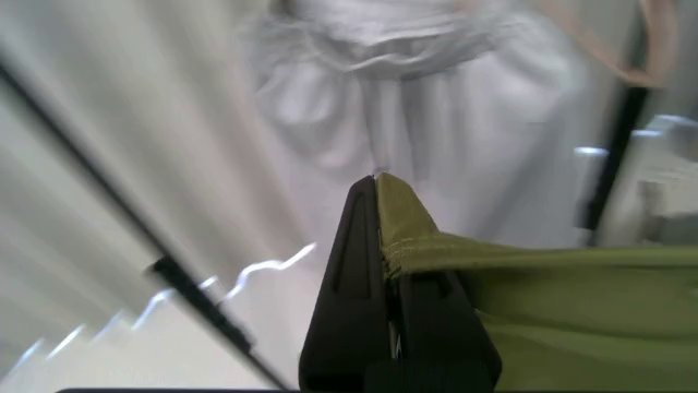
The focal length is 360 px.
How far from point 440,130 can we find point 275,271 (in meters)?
1.142

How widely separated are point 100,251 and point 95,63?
62.9 cm

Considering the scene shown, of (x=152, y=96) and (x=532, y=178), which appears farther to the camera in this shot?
(x=152, y=96)

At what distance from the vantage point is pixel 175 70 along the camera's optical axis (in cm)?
88.2

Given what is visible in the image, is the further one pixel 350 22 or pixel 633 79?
pixel 633 79

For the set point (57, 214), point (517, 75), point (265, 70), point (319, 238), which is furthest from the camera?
point (57, 214)

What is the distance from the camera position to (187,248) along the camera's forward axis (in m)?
1.219

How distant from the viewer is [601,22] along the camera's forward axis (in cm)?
108.5

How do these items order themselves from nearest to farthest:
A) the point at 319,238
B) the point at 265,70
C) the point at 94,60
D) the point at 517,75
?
1. the point at 517,75
2. the point at 265,70
3. the point at 319,238
4. the point at 94,60

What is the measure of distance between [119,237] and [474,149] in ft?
3.881

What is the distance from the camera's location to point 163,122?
0.952m

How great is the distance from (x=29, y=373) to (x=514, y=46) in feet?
6.018

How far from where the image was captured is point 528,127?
12.13 inches

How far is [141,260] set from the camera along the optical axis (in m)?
1.213

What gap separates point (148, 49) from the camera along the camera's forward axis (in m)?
0.840

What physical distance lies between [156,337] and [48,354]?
1.533ft

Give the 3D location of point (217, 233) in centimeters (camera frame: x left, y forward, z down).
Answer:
(44.3, 122.1, 11.8)

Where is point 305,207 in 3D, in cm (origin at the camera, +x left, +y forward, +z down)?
(7.2, 64.6, 1.6)

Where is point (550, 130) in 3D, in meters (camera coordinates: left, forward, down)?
(-0.177, 0.302, -0.059)

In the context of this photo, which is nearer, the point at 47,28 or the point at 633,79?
the point at 633,79

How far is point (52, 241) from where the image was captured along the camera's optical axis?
1.083 m

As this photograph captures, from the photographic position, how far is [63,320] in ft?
4.202

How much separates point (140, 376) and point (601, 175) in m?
1.437
